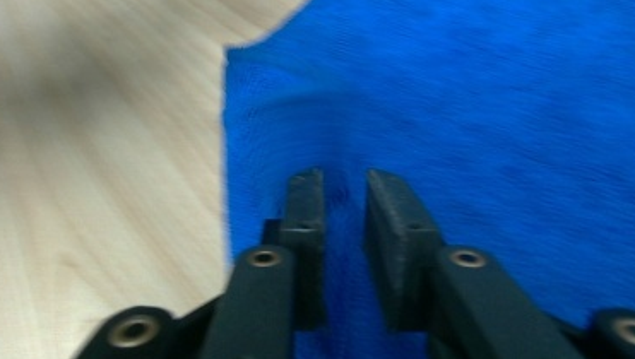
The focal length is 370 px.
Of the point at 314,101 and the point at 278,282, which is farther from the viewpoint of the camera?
the point at 314,101

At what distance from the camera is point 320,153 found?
12.9 centimetres

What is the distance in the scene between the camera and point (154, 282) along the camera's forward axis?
0.430 feet

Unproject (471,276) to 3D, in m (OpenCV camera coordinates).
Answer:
(0.026, 0.016, 0.064)

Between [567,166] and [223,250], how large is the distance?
117 mm

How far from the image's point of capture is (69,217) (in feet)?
0.502

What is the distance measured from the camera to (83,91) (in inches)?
7.60

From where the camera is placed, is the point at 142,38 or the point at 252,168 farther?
the point at 142,38

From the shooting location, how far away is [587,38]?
5.71 inches

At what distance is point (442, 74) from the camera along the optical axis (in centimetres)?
15.0

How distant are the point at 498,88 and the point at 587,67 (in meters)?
0.033

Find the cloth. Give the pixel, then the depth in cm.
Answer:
(480, 100), 14.0 cm

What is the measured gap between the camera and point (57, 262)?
143 millimetres

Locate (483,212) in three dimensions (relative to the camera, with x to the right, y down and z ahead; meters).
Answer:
(0.053, 0.011, 0.119)

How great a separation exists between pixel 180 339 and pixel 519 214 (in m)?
0.104

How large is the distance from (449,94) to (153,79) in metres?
0.142

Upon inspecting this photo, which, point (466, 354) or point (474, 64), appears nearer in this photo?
point (466, 354)

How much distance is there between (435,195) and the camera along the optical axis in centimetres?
12.5
